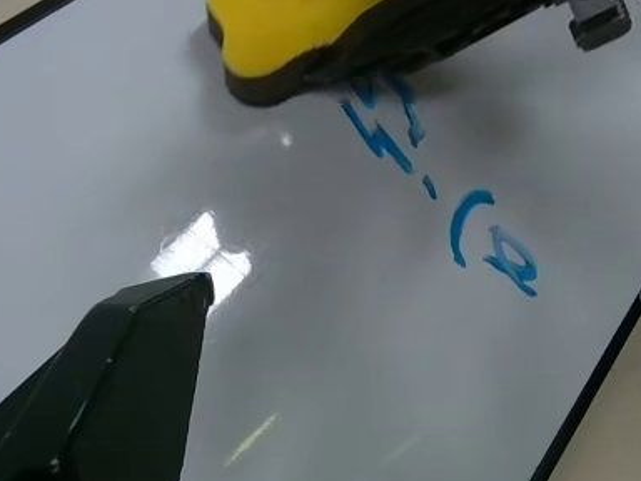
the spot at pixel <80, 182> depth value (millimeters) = 162
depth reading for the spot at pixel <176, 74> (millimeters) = 179
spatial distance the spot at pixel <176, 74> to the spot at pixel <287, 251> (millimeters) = 57
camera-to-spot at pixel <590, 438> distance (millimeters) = 182
